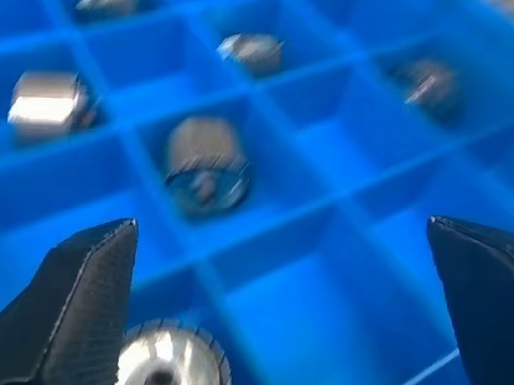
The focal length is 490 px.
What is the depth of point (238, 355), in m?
0.130
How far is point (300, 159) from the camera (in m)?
0.171
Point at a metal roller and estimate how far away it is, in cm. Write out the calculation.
Pixel: (208, 166)
Opposite edges: (208, 118), (208, 213)
Size in the image = 213 - 118 = 95 px
Real size ≈ 3.5 cm
Distance = focal length · real size / size in the image = 490 · 3.5 / 95 = 18.1 cm
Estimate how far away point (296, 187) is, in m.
0.177
